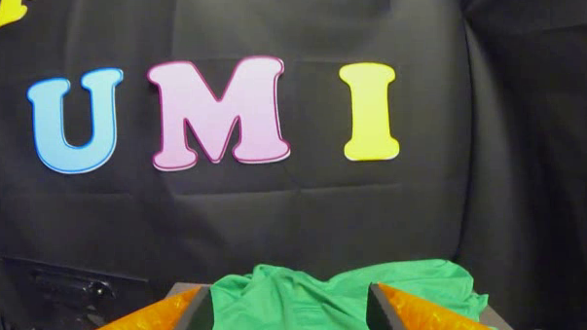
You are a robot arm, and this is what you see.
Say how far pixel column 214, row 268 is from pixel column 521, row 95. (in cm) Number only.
94.2

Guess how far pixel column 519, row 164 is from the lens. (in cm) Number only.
68.1

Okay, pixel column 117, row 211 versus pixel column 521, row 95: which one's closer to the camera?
pixel column 521, row 95

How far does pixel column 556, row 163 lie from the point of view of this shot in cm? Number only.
55.9

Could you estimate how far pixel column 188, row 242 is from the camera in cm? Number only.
76.7

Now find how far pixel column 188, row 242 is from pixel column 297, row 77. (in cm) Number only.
55.8

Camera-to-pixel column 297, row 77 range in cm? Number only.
77.7

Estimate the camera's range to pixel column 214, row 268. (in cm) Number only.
77.9

